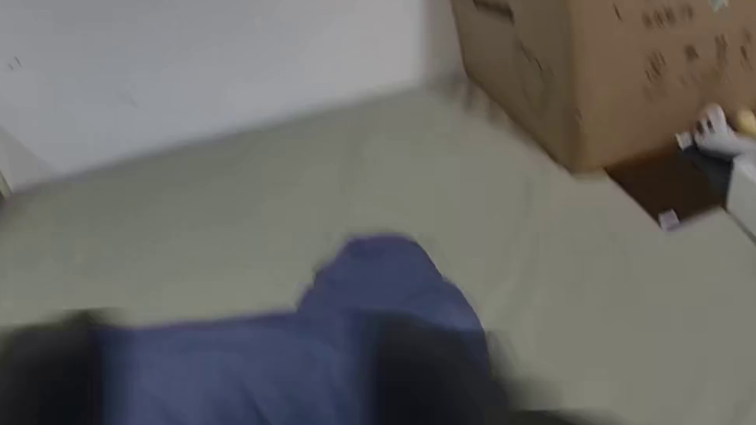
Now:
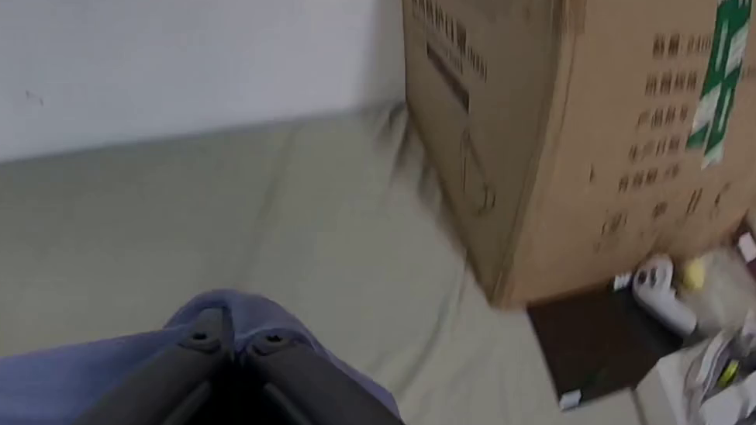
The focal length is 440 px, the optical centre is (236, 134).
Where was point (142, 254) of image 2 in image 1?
[241, 197]
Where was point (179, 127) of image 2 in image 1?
[262, 118]
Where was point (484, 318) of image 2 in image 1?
[569, 186]
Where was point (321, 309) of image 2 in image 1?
[418, 200]
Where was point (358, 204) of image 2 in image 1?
[436, 134]
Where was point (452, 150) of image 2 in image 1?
[509, 71]
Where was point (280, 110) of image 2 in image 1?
[353, 92]
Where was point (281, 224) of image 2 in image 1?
[368, 157]
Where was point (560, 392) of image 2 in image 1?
[657, 215]
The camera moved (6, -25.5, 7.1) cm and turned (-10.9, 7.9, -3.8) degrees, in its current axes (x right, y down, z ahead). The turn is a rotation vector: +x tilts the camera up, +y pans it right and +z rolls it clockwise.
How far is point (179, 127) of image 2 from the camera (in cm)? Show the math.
Match in image 1: (262, 118)
Lens distortion: small
Without the rotation = (262, 118) rotated by (10.9, -7.9, 3.8) degrees = (205, 32)
Shift in y = 32 - 127 = -95 px
Pixels from centre = 32 - 134 = -102 px
Depth = (focal length * move down - pixels from centre * move ahead) / shift = (440 * (-25.5) - (-102) * 7.1) / (-95) = (-11220 - (-724.2)) / (-95) = -10495.8 / (-95) = 110.5 cm
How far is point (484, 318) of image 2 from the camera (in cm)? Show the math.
Match in image 1: (569, 186)
Lens distortion: too large to triangulate
Depth by eye: about 50.6 cm
